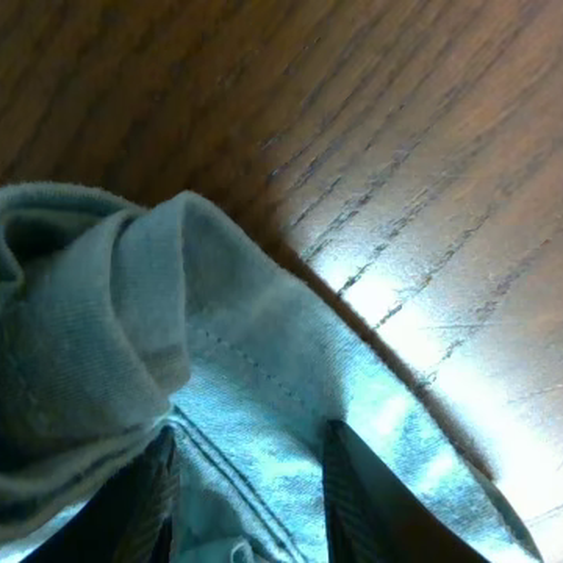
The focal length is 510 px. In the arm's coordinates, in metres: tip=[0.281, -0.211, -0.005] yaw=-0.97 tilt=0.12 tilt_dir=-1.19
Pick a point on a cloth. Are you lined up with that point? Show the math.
Cloth: pixel (97, 321)
Where the gripper would land: (244, 455)
Gap right in the picture ≈ -0.021 m
Gap up in the picture ≈ 0.038 m
Picture right, in the arm's axes = (cos(yaw), sin(yaw)) = (cos(-0.97), sin(-0.97)) = (0.565, -0.825)
Picture up, in the arm's axes = (-sin(yaw), cos(yaw)) = (0.825, 0.565)
Move = gap right × picture right + gap up × picture up = -0.021 × (0.565, -0.825) + 0.038 × (0.825, 0.565) = (0.019, 0.039) m
New position = tip + move = (0.281, -0.211) + (0.019, 0.039) = (0.300, -0.172) m
Length of the move = √(0.019² + 0.039²) = 0.043 m
Lined up (within 0.02 m)? 0.043 ≥ 0.02, so no
